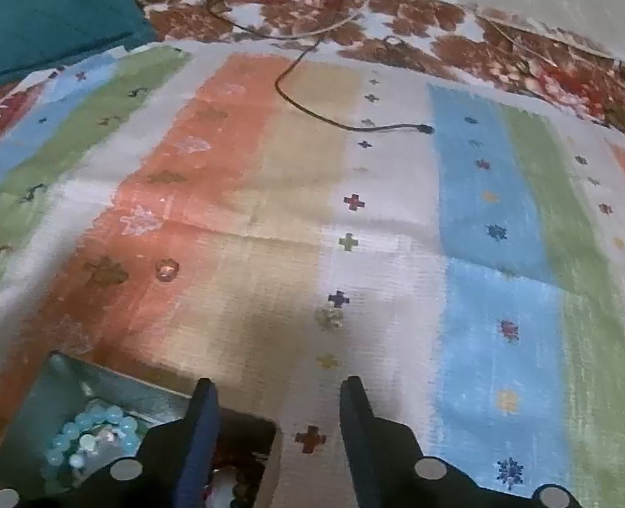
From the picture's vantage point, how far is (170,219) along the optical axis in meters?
0.361

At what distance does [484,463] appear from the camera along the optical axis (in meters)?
0.229

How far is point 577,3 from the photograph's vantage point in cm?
68.8

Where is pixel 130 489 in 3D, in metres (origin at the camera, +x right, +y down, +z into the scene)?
(-0.035, 0.046, 0.067)

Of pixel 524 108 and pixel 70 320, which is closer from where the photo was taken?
pixel 70 320

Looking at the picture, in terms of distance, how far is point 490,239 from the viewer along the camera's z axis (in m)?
0.369

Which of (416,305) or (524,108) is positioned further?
(524,108)

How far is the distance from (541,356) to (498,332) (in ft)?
0.142

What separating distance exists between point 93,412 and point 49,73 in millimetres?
645

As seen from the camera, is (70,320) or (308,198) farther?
(308,198)

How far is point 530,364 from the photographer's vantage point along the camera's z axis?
28.3cm

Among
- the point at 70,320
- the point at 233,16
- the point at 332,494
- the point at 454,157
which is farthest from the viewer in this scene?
the point at 233,16

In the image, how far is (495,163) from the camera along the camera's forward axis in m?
0.463

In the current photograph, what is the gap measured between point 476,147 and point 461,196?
0.376 ft

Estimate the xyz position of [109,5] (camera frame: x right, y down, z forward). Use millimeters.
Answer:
(-395, -513, 663)

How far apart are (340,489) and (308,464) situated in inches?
0.97

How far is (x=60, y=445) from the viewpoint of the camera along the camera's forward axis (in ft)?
0.669

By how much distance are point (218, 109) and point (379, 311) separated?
33.7 centimetres

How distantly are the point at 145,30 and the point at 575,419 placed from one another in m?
0.873

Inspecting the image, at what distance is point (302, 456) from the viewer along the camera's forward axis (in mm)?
231

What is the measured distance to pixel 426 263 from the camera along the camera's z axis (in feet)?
1.086

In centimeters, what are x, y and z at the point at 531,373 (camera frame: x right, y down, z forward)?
(16.9, 8.7, 27.9)

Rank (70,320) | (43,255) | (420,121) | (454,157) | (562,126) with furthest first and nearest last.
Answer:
1. (562,126)
2. (420,121)
3. (454,157)
4. (43,255)
5. (70,320)
